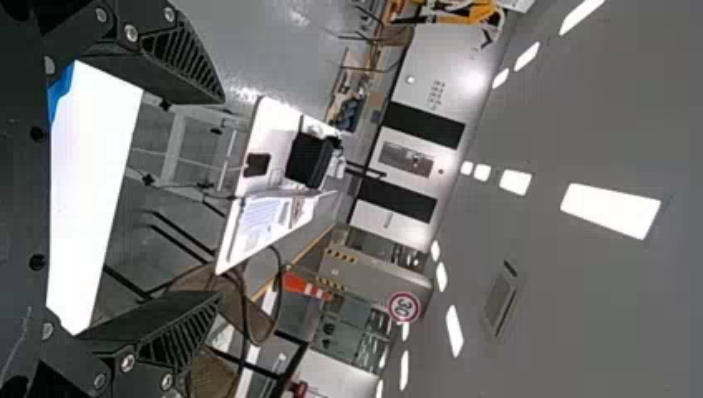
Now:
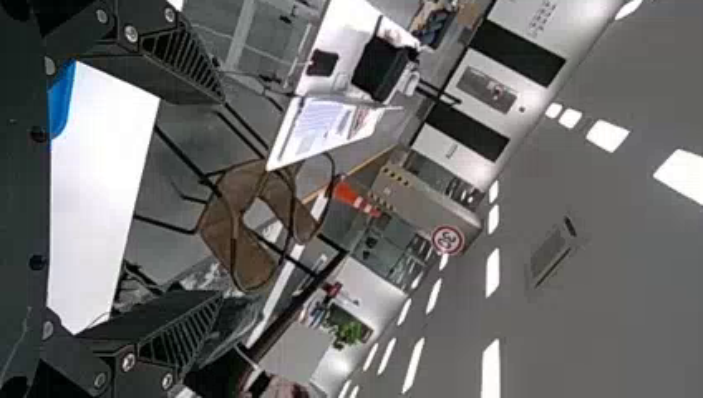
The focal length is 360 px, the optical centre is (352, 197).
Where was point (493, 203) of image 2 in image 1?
[437, 261]
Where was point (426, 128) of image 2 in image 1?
[360, 204]
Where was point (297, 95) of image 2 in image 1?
[237, 197]
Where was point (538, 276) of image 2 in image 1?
[495, 323]
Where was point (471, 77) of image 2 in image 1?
[390, 150]
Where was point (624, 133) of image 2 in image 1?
[528, 177]
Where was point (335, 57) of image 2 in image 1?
[268, 156]
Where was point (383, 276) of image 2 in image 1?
[349, 362]
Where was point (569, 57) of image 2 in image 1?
[467, 121]
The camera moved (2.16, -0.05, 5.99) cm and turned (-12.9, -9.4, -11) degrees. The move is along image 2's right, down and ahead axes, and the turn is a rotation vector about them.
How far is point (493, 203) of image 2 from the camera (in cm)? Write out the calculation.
Same point in image 1: (437, 261)
Lens distortion: small
Without the rotation = (437, 261) rotated by (12.9, 9.4, 11) degrees = (493, 202)
Disparity in y = 202 - 203 = -1 px, too small to triangulate
Depth by eye ~ 801.3 cm
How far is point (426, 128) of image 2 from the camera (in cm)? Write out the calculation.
Same point in image 1: (360, 204)
Lens distortion: small
Without the rotation = (360, 204) rotated by (12.9, 9.4, 11) degrees = (427, 129)
Disparity in x = 427 - 426 = 1 px, too small to triangulate
Depth by eye ~ 900.2 cm
